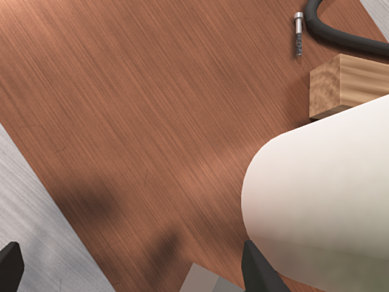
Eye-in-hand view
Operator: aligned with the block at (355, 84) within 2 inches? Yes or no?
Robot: No.
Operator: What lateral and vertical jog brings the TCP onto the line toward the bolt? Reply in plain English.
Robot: Move 3.2 inches to the right and 2.0 inches up to align with the bolt.
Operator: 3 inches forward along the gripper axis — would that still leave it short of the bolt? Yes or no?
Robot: Yes.
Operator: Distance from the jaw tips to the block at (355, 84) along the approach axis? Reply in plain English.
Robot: I'd say 2.8 inches.
